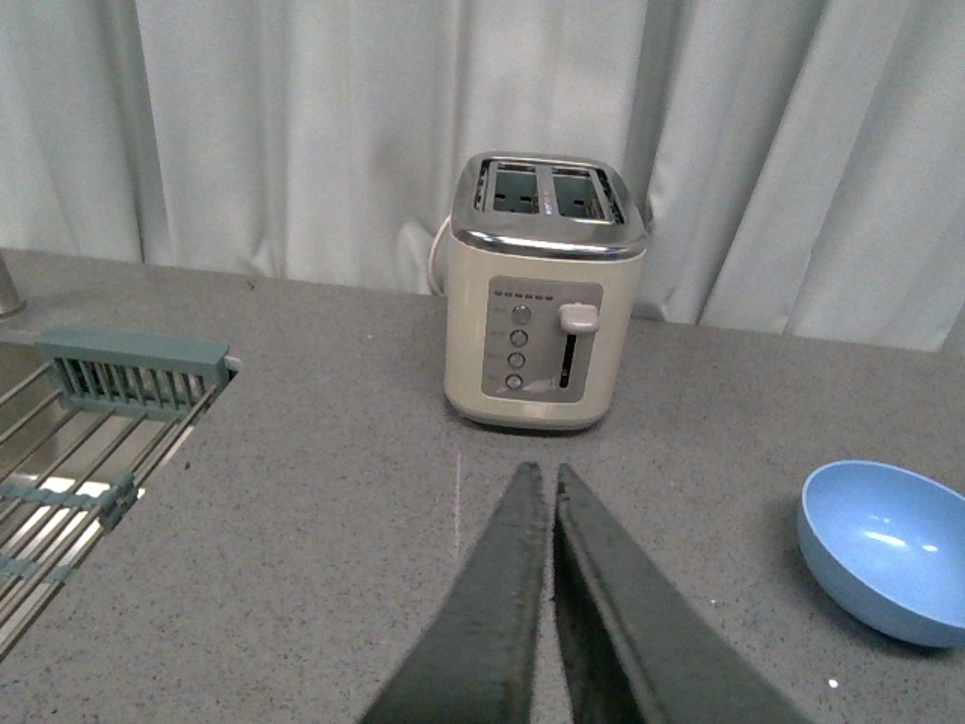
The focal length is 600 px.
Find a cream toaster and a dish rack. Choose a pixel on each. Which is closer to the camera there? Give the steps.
Cream toaster: pixel (514, 300), depth ~ 44.9 cm
Dish rack: pixel (122, 398), depth ~ 63.1 cm
Comparison: 44.9 < 63.1
Closer: cream toaster
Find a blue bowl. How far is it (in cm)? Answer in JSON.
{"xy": [879, 527], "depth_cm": 44.2}
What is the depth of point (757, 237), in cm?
64.5
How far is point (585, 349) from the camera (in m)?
0.470
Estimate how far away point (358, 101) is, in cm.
62.3
